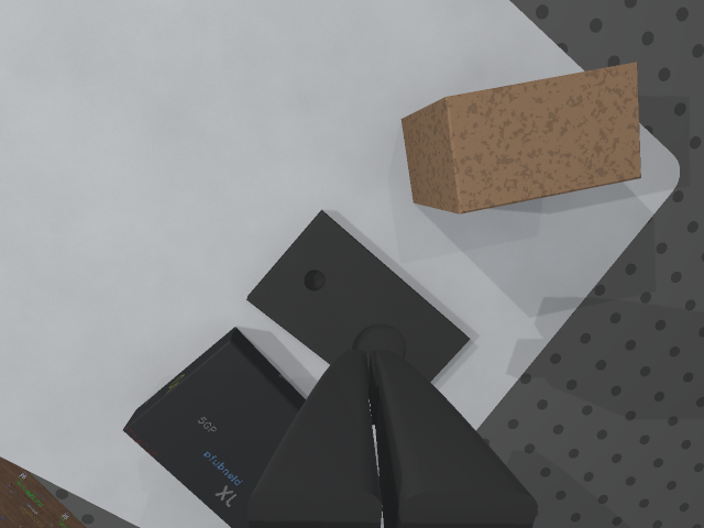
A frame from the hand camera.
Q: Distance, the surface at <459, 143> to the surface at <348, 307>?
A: About 100 mm
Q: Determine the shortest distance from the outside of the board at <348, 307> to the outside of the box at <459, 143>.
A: About 33 mm
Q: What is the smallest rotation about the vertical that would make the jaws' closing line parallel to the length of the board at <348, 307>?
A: About 40 deg
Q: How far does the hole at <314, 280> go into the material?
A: About 6 mm
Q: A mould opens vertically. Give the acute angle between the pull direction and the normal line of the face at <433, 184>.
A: About 90 deg
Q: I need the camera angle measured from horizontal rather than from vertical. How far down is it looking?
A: About 76 deg
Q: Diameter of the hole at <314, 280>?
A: About 11 mm
